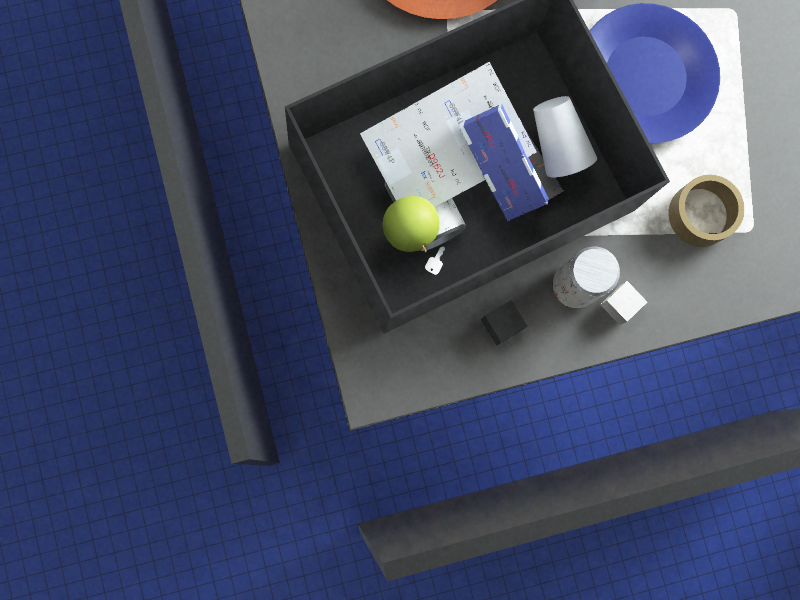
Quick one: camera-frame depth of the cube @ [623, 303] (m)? The camera is 1.57 meters from the cube @ [623, 303].
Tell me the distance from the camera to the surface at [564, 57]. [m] 1.60 meters from the camera.
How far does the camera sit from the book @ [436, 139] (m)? I'd say 1.50 meters.
